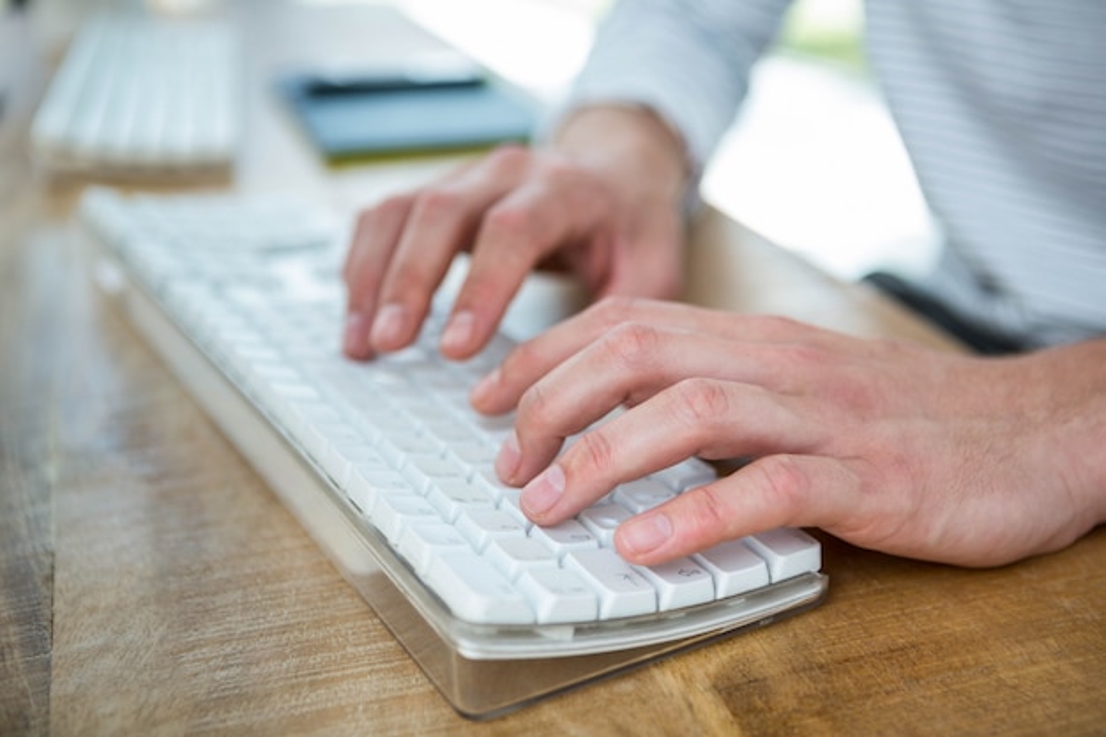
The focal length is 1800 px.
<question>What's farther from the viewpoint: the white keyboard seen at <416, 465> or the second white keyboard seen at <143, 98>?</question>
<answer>The second white keyboard.</answer>
